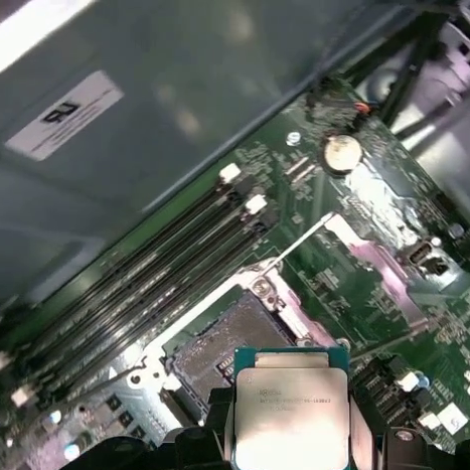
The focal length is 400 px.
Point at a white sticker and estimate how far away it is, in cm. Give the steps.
Location: (65, 118)
Edge pixels: (22, 153), (111, 81)
Apparent size = sqrt((111 - 22)^2 + (153 - 81)^2) = 114 px
Actual size: about 3.0 cm
Distance from the camera = focal length * actual size / apparent size = 400 * 3.0 / 114 = 10.5 cm
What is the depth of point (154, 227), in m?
0.212
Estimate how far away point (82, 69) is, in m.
0.095
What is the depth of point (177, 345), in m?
0.209
